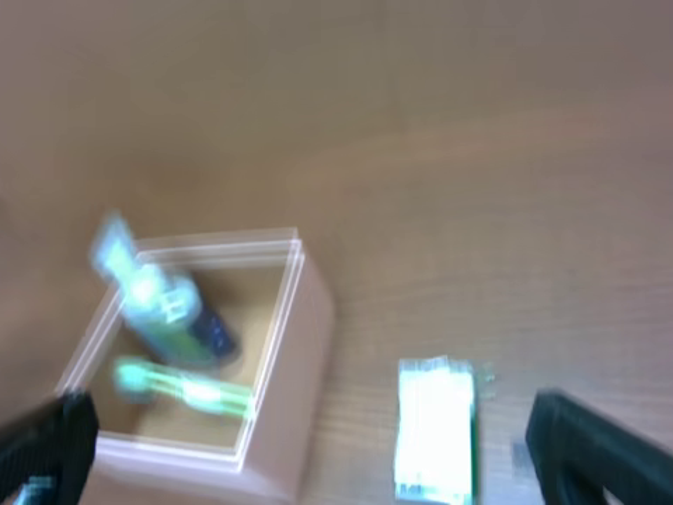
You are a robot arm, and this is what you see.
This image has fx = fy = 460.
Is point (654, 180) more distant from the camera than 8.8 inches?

Yes

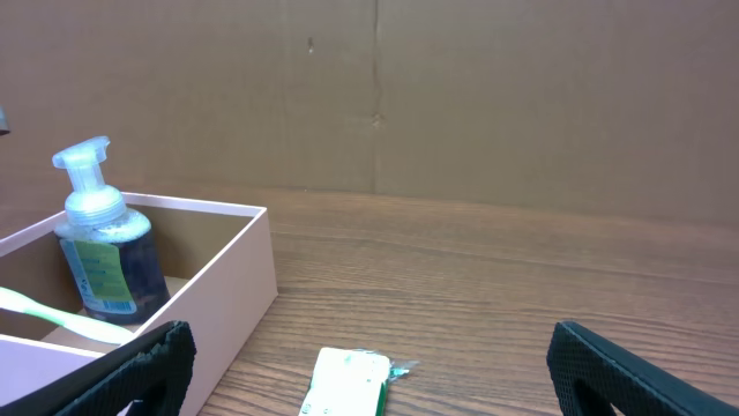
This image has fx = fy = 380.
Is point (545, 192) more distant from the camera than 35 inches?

No

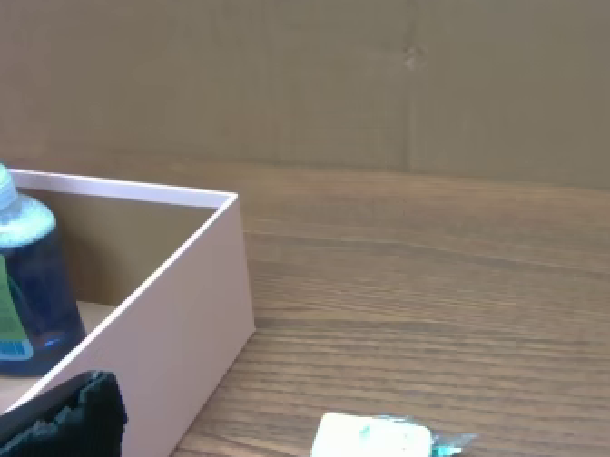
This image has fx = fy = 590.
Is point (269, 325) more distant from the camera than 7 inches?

Yes

